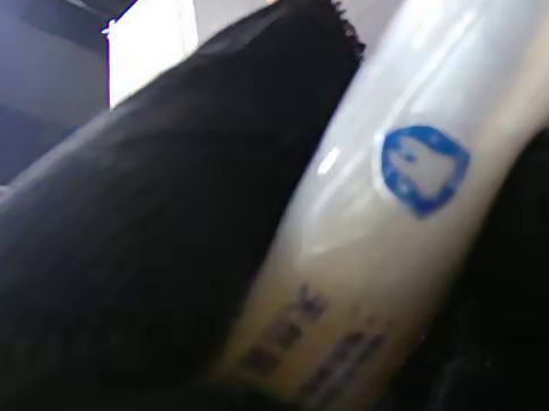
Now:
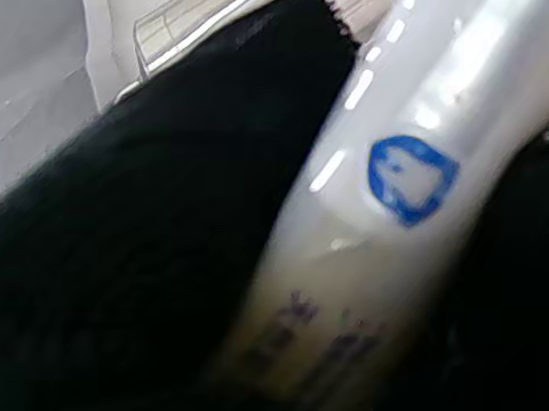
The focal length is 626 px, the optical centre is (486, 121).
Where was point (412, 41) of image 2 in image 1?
moved
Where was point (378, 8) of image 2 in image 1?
out of view
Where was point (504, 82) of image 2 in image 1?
moved
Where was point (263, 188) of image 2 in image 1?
on the gripper
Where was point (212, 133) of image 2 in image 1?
on the gripper
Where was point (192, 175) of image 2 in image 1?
on the gripper
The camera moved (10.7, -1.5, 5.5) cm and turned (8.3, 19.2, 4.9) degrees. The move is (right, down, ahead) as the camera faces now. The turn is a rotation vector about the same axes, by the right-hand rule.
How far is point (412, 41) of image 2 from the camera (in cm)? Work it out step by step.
In image 1: it moved, so can't triangulate
Depth ≈ 7.0 cm
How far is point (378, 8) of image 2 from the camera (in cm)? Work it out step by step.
In image 1: out of view, so can't triangulate
Depth ≈ 54.1 cm
